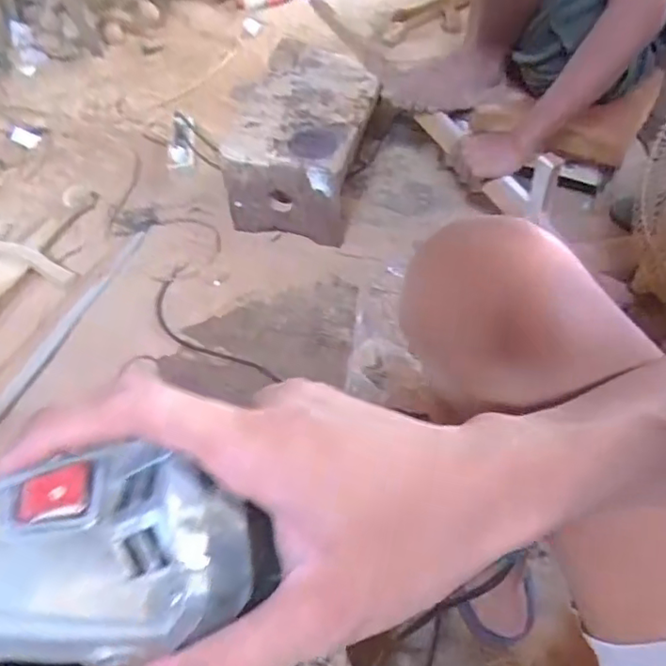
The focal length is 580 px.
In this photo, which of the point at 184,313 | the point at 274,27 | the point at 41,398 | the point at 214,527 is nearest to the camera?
the point at 214,527

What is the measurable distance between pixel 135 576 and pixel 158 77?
1598mm

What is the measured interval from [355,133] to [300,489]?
0.96m

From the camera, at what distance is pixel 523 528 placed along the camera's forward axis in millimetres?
205

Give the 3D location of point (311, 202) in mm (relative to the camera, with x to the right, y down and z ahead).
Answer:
(-39, -239, 1060)

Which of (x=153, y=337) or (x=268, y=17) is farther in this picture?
(x=268, y=17)

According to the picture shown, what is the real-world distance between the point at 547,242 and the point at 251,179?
2.660 ft

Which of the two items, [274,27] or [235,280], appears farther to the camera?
[274,27]

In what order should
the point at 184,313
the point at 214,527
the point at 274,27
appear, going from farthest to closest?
the point at 274,27 → the point at 184,313 → the point at 214,527

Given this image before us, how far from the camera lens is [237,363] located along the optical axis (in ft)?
3.24

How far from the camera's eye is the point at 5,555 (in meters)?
0.17

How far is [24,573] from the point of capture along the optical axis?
0.17 metres

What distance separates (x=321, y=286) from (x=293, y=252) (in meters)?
0.10

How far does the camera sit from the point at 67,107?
1469 mm

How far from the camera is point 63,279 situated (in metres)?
1.09

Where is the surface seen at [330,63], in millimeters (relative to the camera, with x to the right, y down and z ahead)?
(-5, -554, 1188)

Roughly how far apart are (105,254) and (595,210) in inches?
38.53

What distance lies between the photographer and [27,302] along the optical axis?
3.447 feet

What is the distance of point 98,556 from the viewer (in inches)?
7.08

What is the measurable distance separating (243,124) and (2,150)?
0.67 meters

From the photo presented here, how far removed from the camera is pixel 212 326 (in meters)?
1.03

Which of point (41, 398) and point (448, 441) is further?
point (41, 398)

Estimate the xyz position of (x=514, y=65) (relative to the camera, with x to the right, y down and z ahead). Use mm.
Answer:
(325, -480, 1037)
